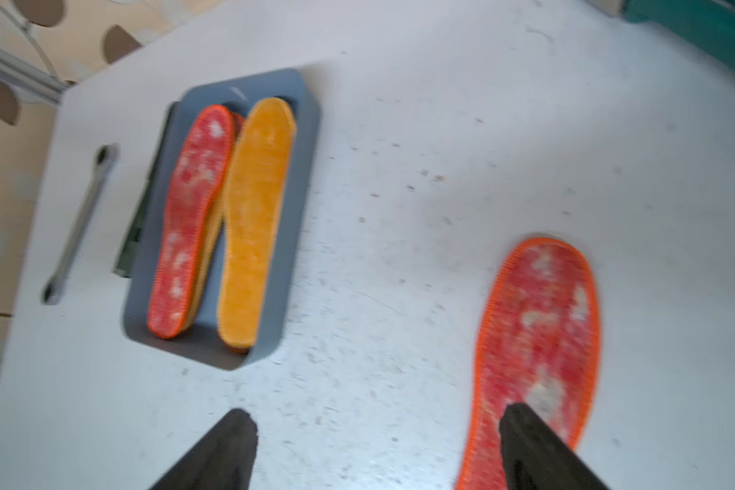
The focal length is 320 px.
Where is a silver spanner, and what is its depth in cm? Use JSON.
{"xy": [106, 156], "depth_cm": 50.9}
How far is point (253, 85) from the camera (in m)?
0.360
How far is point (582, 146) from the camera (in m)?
0.239
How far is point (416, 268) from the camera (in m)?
0.269
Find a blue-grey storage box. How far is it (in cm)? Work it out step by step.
Pixel: (198, 344)
Edges: (195, 359), (253, 75)
Size in pixels = √((253 − 195)² + (359 − 75)²) = 290 px
True size ≈ 29.0 cm
Depth = focal length × true size ÷ size in pixels = 320 × 29.0 ÷ 290 = 32.0 cm
